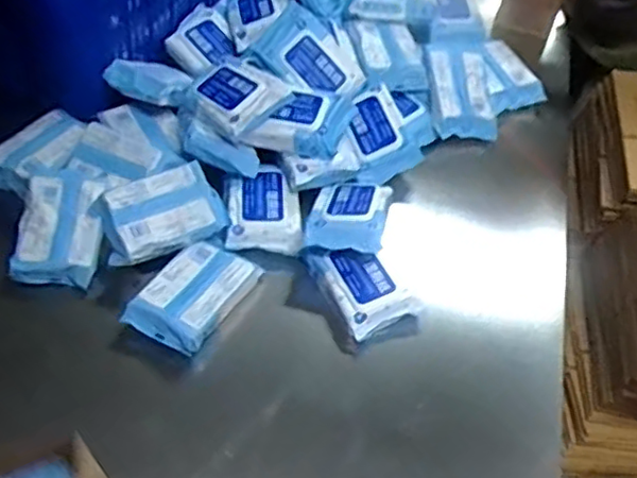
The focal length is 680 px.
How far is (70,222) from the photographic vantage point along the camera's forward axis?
3.174 feet

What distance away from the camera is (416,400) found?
2.829ft

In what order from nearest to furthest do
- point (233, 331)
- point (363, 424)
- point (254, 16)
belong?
point (363, 424), point (233, 331), point (254, 16)

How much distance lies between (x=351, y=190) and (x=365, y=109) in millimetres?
158

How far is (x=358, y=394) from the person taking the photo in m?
0.869

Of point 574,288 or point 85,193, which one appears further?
point 574,288

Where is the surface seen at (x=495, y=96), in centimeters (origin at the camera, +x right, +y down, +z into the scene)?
(29.6, -23.9, 114.7)

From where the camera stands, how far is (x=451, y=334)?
3.074 ft

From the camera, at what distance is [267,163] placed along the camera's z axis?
1.026m

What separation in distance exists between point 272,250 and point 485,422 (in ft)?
1.224

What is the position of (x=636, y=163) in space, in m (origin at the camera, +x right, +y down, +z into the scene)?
(0.467, -0.111, 1.000)

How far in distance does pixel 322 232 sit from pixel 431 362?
0.759 ft

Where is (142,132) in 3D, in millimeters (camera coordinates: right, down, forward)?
(-270, -163, 1057)

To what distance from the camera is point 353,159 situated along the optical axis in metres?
1.020

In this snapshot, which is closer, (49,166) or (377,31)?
(49,166)

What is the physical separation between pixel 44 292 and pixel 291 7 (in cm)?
57.3

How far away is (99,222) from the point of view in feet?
3.129

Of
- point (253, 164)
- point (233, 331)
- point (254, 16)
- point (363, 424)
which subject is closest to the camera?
point (363, 424)

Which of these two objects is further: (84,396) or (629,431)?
(84,396)

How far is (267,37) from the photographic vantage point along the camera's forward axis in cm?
107.5

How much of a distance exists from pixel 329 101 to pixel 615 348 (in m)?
0.540

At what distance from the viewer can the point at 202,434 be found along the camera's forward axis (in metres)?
0.875

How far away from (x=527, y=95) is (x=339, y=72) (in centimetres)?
33.6
